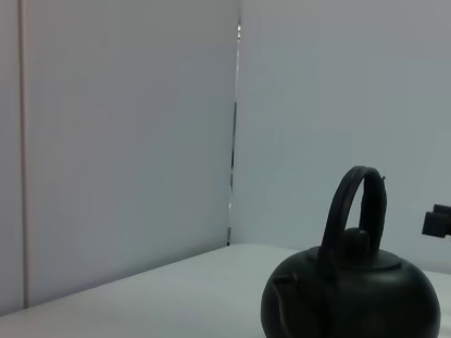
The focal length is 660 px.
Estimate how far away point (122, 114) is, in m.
0.722
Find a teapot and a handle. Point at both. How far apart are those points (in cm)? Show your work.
Teapot: pixel (352, 311), depth ~ 45.2 cm
Handle: pixel (338, 209), depth ~ 46.1 cm
Difference in the image plane ~ 7.1 cm
Depth difference = 46.1 - 45.2 = 0.9 cm
Straight-line distance = sqrt(difference in the image plane**2 + depth difference**2) = sqrt(7.1**2 + 0.9**2) = 7.2 cm
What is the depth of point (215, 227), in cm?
96.1
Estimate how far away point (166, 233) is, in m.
0.842
